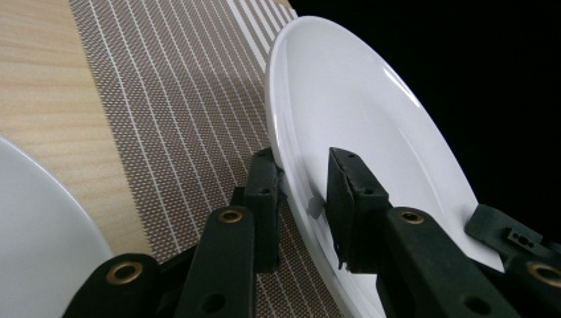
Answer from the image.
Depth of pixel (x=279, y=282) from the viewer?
171 mm
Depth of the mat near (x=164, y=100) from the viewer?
181 mm
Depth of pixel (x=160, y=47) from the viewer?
203 mm
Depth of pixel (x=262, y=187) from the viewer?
79 mm
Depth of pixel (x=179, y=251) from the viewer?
141 mm
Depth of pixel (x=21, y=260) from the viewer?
94 mm
